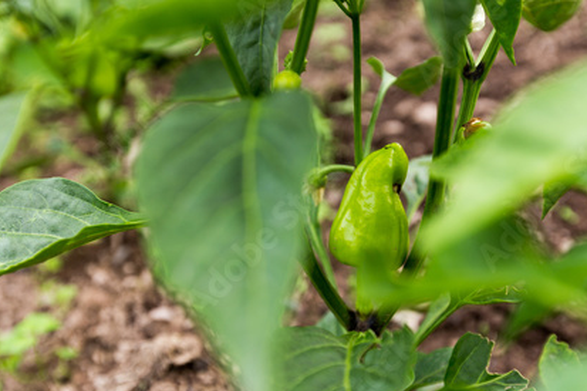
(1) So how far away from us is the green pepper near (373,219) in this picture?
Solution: Close to 39.6 cm.
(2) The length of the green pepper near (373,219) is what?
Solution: 8.1 cm, roughly.
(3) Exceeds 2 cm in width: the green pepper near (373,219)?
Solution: yes
